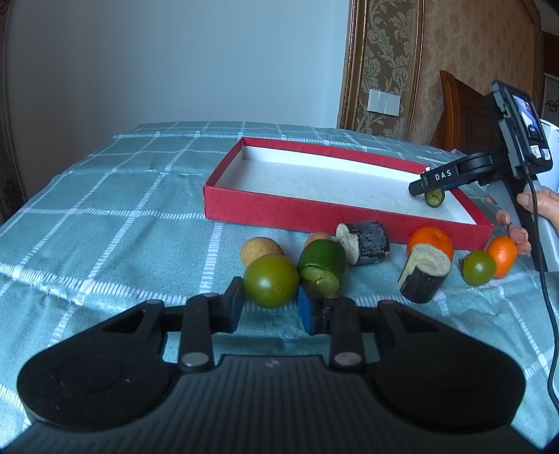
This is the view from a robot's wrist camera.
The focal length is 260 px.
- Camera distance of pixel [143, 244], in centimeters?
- Pixel [143, 244] sits about 20.2 centimeters away.
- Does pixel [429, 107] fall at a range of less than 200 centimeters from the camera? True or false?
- True.
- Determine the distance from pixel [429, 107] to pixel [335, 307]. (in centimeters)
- ~136.3 centimeters
